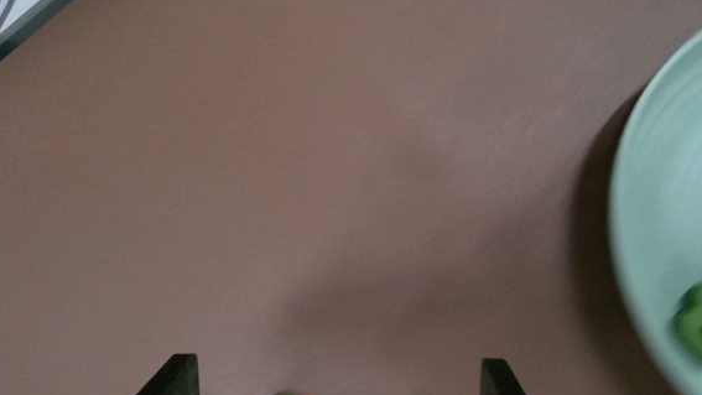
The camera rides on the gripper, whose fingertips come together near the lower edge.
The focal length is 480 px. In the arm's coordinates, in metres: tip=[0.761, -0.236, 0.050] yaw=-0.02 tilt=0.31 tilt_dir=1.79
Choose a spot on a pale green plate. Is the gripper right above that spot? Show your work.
Pale green plate: pixel (686, 181)
Spot straight below the gripper: (357, 362)
Error right in the image ≈ 0.152 m
Error up in the image ≈ 0.077 m
Image right, in the arm's axes = (cos(yaw), sin(yaw)) = (cos(-0.02), sin(-0.02)) = (1.000, -0.020)
Image up, in the arm's axes = (-sin(yaw), cos(yaw)) = (0.020, 1.000)
Move = error right · image right + error up · image up = 0.152 · (1.000, -0.020) + 0.077 · (0.020, 1.000) = (0.154, 0.074) m
Goal = tip + move = (0.761, -0.236) + (0.154, 0.074) = (0.915, -0.162) m
Length of the move = √(0.154² + 0.074²) = 0.171 m
Lined up (within 0.02 m)? 0.171 ≥ 0.02, so no
